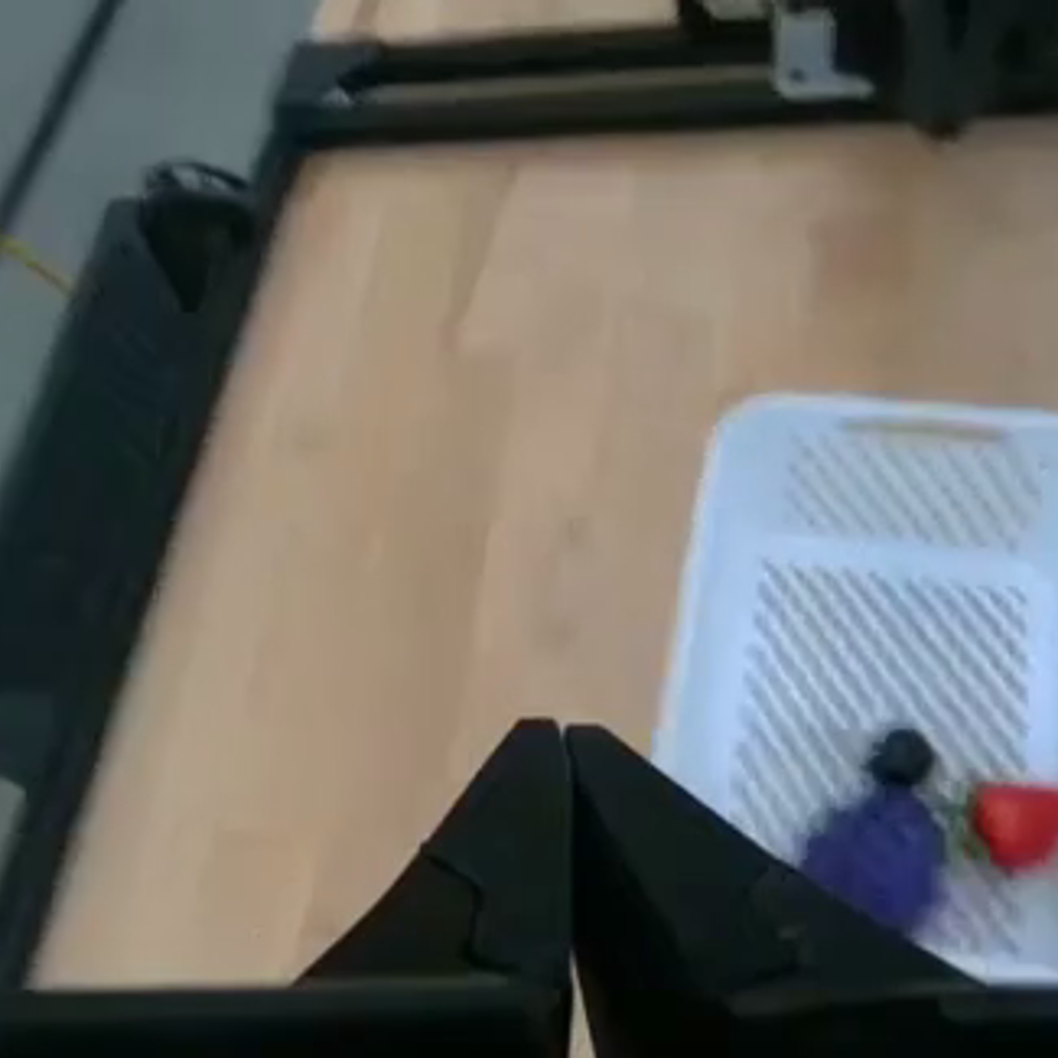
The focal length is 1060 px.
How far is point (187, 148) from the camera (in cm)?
203.4
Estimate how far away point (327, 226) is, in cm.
61.8
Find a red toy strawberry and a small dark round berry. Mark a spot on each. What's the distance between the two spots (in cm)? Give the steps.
Red toy strawberry: pixel (1023, 815), depth: about 36.1 cm
Small dark round berry: pixel (900, 763), depth: about 38.6 cm
Gap across the image: about 3.6 cm
Depth gap = 38.6 - 36.1 = 2.5 cm
Total distance = sqrt(gap across the image^2 + depth gap^2) = sqrt(3.6^2 + 2.5^2) = 4.4 cm
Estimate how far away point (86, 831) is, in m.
0.463
